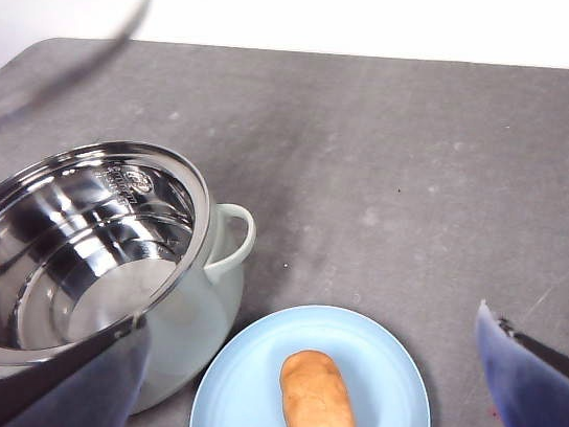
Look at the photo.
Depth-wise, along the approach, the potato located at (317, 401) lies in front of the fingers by 18.0 centimeters.
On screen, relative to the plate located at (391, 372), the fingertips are higher.
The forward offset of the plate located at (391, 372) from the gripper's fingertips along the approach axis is 23.7 centimeters.
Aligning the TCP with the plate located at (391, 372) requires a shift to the right.
